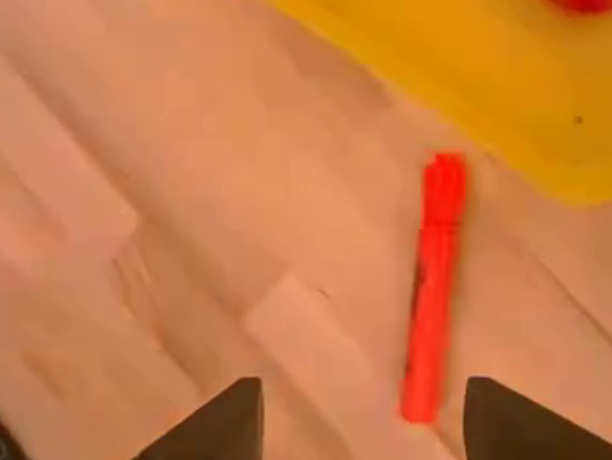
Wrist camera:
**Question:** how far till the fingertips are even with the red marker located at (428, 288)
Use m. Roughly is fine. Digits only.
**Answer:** 0.16

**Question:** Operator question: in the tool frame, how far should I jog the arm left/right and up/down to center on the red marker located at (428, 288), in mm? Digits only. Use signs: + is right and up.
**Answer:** [+41, -34]

